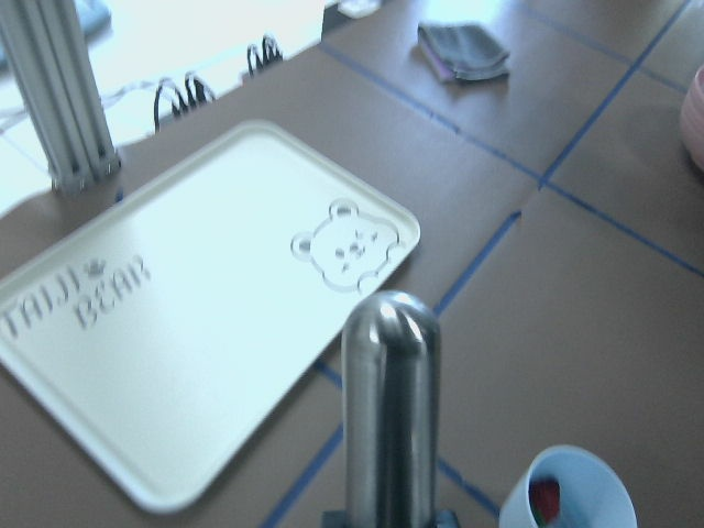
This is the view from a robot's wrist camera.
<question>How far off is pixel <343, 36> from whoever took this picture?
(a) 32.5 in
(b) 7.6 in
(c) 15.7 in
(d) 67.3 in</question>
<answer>(a) 32.5 in</answer>
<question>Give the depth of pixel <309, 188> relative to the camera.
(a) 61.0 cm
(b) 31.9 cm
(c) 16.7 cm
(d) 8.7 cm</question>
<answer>(a) 61.0 cm</answer>
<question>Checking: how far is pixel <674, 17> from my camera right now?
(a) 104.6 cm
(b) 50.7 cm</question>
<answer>(a) 104.6 cm</answer>
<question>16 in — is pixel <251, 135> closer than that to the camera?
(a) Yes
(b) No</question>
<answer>(b) No</answer>
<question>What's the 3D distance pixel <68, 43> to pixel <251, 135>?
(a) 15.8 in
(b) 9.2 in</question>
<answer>(b) 9.2 in</answer>
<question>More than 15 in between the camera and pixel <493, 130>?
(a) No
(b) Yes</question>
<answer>(b) Yes</answer>
